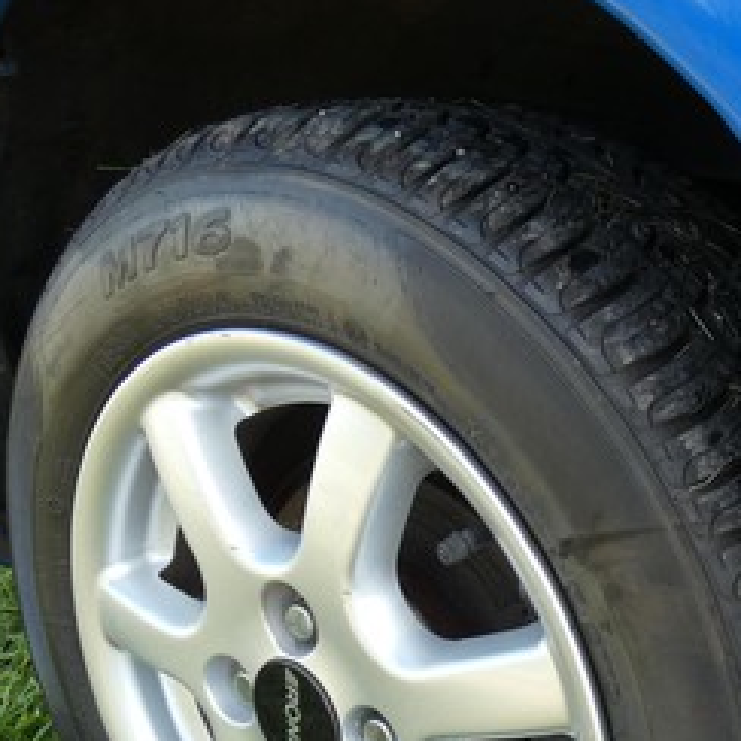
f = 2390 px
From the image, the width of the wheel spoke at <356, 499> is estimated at five centimetres.
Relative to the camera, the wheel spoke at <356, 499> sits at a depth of one hundred twenty centimetres.
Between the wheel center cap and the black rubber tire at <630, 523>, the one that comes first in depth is the black rubber tire.
